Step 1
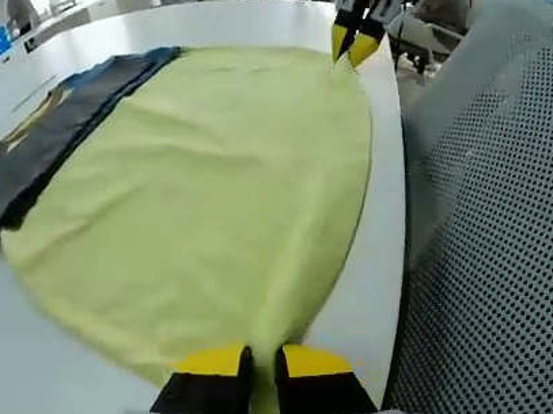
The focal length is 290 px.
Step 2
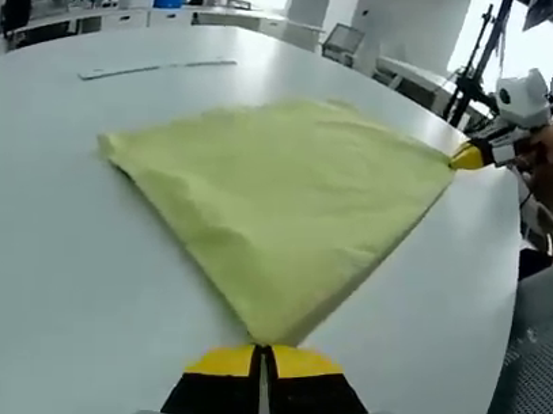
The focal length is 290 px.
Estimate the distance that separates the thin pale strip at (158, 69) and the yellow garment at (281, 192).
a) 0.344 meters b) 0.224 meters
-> a
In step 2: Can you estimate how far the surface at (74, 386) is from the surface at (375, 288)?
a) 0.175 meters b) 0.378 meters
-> a
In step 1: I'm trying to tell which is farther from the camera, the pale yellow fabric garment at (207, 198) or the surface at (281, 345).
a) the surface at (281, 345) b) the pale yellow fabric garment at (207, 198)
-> b
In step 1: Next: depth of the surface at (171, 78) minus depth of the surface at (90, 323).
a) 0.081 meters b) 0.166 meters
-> b
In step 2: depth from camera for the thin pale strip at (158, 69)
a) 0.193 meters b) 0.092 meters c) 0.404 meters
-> c
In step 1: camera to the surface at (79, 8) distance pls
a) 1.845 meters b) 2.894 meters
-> a
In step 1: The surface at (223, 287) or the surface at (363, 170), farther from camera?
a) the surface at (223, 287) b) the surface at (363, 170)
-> b
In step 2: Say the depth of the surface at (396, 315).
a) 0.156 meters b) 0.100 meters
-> a
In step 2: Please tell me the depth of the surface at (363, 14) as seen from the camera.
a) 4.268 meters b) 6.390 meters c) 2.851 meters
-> a
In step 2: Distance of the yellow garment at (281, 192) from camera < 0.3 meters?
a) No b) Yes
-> b
